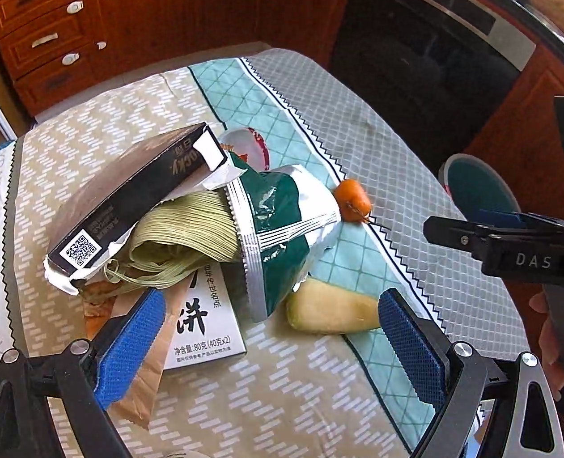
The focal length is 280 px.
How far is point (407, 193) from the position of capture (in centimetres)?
29.6

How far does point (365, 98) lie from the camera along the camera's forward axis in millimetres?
883

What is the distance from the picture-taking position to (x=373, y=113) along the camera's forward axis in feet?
1.171

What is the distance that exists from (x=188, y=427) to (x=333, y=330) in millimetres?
140

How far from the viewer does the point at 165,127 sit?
29.1 cm

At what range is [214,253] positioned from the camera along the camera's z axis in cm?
13.3

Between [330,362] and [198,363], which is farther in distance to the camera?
[330,362]

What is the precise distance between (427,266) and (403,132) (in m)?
0.704

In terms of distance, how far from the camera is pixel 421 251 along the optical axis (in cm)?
26.4

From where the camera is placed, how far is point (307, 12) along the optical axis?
85.2 cm

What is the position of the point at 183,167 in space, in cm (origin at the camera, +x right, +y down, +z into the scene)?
(-4.8, -3.0, 12.5)

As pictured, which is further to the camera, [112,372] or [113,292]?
[113,292]

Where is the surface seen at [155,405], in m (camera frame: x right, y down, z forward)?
(-0.095, 0.139, 0.164)

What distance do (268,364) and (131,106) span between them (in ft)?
1.111

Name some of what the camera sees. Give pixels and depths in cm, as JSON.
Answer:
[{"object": "yellowish peel", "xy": [331, 311], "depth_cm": 21.2}, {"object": "orange fruit", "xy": [351, 192], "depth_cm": 26.1}, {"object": "black carton", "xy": [129, 199], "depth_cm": 11.1}, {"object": "white printed box", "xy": [202, 319], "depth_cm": 14.7}, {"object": "teal bin", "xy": [479, 189], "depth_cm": 48.9}, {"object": "dark oven", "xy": [425, 42], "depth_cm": 55.5}]

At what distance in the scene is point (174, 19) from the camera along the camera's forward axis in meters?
0.862

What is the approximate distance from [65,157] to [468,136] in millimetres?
867

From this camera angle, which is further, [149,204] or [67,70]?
[67,70]
